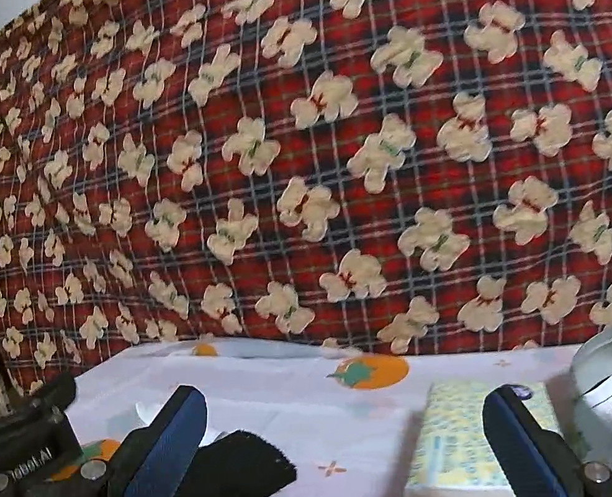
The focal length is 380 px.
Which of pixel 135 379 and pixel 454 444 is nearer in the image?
pixel 454 444

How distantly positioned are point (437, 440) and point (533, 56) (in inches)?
15.77

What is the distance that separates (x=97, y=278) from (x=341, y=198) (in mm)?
479

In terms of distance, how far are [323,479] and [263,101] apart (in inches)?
15.64

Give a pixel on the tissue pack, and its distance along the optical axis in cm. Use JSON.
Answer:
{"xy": [463, 452], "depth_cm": 17.1}

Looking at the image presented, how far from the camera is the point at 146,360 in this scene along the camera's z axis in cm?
54.0

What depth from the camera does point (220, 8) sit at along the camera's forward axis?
17.70 inches

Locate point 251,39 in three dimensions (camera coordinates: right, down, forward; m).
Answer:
(-0.074, -0.265, 0.429)

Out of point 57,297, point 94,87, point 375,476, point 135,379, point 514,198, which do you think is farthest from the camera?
point 57,297

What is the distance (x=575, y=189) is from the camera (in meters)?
0.338

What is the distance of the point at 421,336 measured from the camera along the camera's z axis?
0.437m

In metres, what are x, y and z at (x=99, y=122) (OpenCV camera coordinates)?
(-0.334, -0.207, 0.525)

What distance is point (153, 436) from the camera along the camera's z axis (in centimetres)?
8.2

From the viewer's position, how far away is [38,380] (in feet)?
2.246

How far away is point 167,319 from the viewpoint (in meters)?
0.572

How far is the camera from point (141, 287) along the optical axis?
1.852ft

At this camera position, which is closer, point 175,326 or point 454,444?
point 454,444

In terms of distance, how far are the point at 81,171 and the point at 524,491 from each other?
2.201 ft
